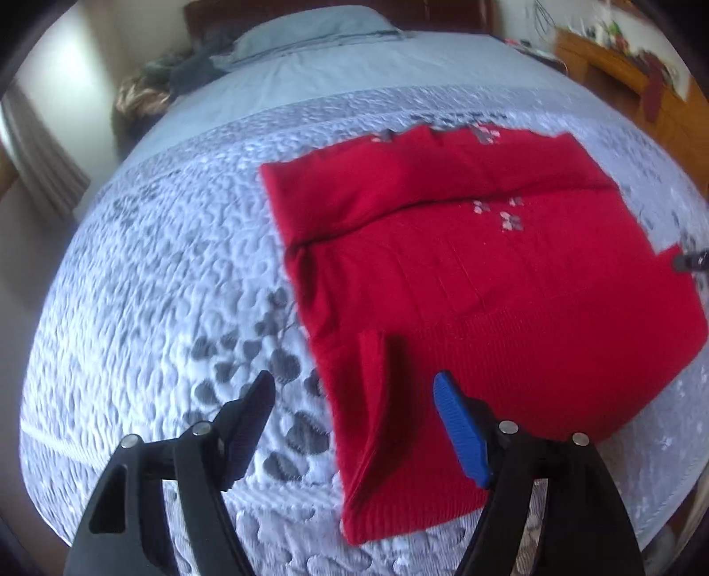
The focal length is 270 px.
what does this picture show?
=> it shows a red knit garment spread out on a quilted bed with gripper fingers in front of it.
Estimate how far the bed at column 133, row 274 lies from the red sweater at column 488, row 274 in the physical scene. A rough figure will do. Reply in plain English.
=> The red sweater at column 488, row 274 and the bed at column 133, row 274 sit about 39 cm from each other.
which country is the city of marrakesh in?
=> marrakesh is in morocco.
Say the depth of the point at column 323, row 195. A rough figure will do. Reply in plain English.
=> The distance from the camera to the point at column 323, row 195 is 26 cm.
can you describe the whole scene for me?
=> a red knit garment is laid out, partly folded, on a bed with a pale quilted cover that has a grey leaf pattern. black gripper fingers reach in from the bottom, and there's a pillow at the head of the bed. a wooden piece of furniture with some clutter on it stands off to the right, and a curtain hangs on the left.
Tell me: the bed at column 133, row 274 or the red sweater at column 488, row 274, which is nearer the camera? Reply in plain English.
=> Of the bed at column 133, row 274 and the red sweater at column 488, row 274, the one in front from the camera's view is the red sweater.
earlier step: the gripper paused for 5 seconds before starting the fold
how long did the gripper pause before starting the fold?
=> it paused for 5 seconds.
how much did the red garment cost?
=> can't tell from the photo
